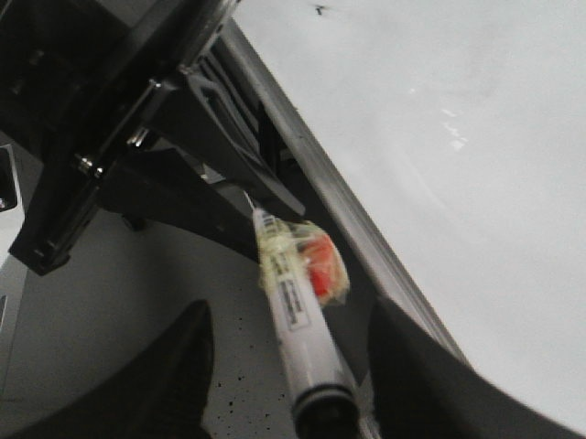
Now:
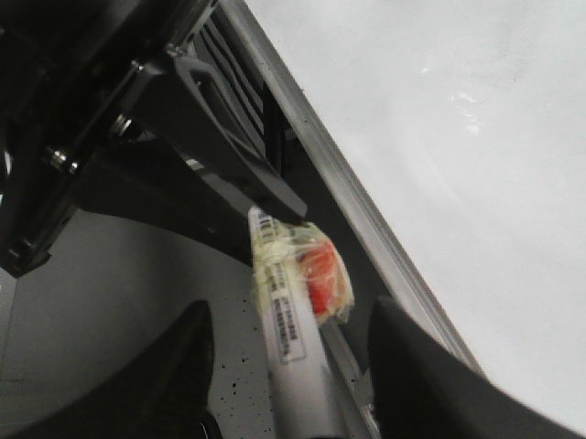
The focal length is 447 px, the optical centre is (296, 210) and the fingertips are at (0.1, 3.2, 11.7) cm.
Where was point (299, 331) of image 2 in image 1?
[303, 306]
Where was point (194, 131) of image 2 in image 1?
[206, 141]
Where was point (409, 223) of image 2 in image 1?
[399, 229]
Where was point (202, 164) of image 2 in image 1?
[212, 170]
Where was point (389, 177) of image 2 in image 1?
[379, 187]
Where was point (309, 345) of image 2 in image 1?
[311, 316]
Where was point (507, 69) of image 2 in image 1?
[481, 87]
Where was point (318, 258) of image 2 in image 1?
[317, 248]
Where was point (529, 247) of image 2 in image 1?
[509, 247]
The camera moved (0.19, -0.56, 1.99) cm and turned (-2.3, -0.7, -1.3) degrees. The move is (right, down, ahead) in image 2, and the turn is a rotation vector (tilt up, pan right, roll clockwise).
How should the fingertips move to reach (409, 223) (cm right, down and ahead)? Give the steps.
Match in image 1: (399, 229)
Lens distortion: small
Without the rotation = (399, 229) rotated by (2.3, 0.7, 1.3) degrees = (404, 213)
Parallax in y = 213 - 223 = -10 px
Pixels from centre = 213 - 210 = 3 px
Depth = (focal length * move down - pixels from centre * move ahead) / parallax = (447 * (-0.56) - 3 * 1.99) / (-10) = (-250.32 - 5.97) / (-10) = -256.29 / (-10) = 25.6 cm
Right of the camera = (x - centre x) * depth / focal length = (409 - 296) * 25.6 / 447 = 6.5 cm
Down from the camera = (y - centre y) * depth / focal length = (223 - 210) * 25.6 / 447 = 0.7 cm
Offset = (right, down, depth) - fingertips = (6.5, 0.7, 25.6) - (0.1, 3.2, 11.7) = (6.4, -2.5, 13.9) cm
Is that point where the fingertips would close? no
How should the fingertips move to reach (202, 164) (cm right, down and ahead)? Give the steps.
Match in image 1: (212, 170)
Lens distortion: small
Without the rotation = (212, 170) rotated by (2.3, 0.7, 1.3) degrees = (218, 150)
Parallax in x = 218 - 202 = 16 px
Pixels from centre = 218 - 296 = -78 px
Depth = (focal length * move right - pixels from centre * move ahead) / parallax = (447 * 0.19 - (-78) * 1.99) / 16 = (84.93 - (-155.22)) / 16 = 240.15 / 16 = 15.0 cm
Right of the camera = (x - centre x) * depth / focal length = (202 - 296) * 15.0 / 447 = -3.2 cm
Down from the camera = (y - centre y) * depth / focal length = (164 - 210) * 15.0 / 447 = -1.5 cm
Offset = (right, down, depth) - fingertips = (-3.2, -1.5, 15.0) - (0.1, 3.2, 11.7) = (-3.3, -4.7, 3.3) cm
Is that point where the fingertips would close? no
